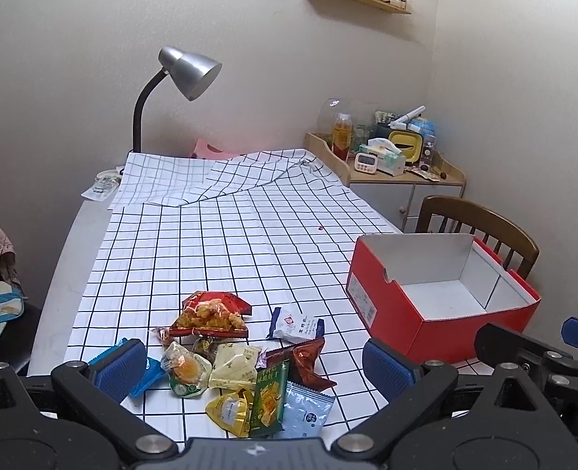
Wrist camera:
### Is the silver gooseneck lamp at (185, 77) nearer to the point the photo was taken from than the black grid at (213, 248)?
no

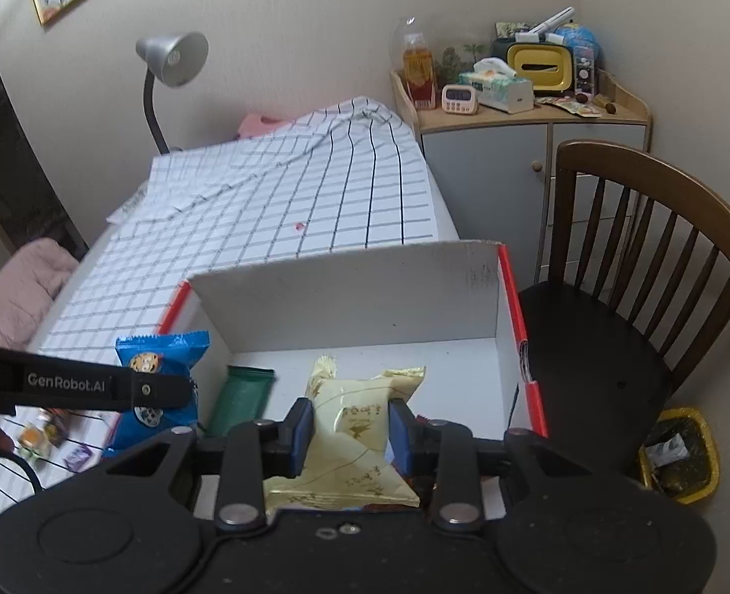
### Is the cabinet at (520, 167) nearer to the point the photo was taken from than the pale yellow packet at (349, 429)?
no

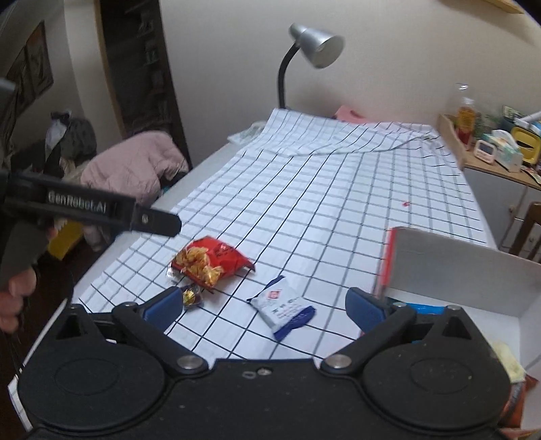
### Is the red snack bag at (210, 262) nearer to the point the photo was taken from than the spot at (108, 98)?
yes

